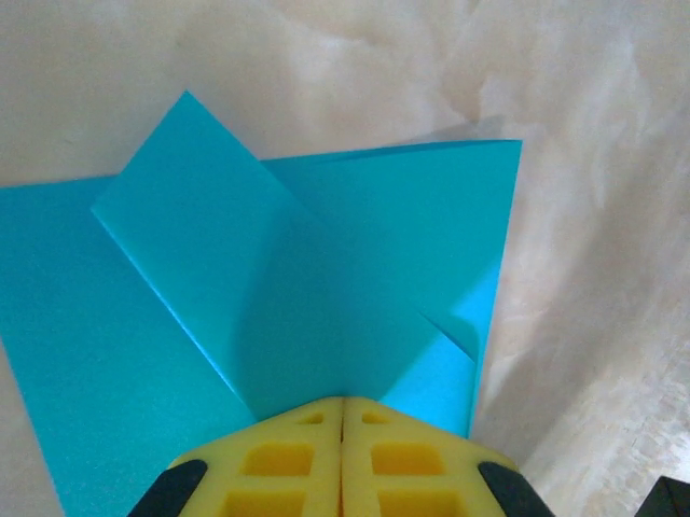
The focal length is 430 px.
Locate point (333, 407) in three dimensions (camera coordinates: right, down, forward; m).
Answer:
(-0.001, 0.028, 0.083)

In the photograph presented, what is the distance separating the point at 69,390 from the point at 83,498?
0.066ft

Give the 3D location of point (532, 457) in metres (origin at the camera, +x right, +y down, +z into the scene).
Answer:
(0.077, 0.078, 0.167)

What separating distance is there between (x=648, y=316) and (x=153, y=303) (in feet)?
0.701

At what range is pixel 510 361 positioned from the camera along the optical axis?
0.430 ft

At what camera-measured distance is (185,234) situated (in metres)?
0.063

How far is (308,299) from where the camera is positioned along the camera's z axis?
0.079 metres

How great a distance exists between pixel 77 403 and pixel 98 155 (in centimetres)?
3.6

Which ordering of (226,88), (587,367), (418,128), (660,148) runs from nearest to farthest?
(226,88), (418,128), (660,148), (587,367)

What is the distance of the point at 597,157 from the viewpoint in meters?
0.121

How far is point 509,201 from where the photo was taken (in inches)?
3.91

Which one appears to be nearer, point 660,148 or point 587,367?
point 660,148

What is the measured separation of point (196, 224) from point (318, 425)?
0.041 meters

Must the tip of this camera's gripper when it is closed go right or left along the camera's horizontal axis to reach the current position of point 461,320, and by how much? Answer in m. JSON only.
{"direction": "right", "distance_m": 0.030}

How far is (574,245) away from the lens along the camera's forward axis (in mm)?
130

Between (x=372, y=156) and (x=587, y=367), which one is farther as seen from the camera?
(x=587, y=367)

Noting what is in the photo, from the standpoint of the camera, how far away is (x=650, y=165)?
0.468 feet

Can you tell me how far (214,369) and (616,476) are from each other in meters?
0.282

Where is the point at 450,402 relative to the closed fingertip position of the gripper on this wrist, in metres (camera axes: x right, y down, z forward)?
(0.029, 0.003, 0.019)

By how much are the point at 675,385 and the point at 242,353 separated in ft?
0.985

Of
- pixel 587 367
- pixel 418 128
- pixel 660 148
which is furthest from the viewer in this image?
pixel 587 367

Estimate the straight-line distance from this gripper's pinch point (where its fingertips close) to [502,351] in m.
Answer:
0.059

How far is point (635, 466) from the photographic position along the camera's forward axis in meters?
0.272

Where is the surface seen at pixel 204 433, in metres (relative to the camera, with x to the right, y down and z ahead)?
(-0.024, 0.031, 0.075)

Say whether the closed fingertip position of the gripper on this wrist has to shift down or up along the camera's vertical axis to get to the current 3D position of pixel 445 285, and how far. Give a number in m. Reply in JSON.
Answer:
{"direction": "up", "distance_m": 0.029}

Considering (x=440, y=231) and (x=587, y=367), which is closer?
(x=440, y=231)

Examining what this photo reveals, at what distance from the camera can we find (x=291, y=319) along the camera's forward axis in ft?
0.256
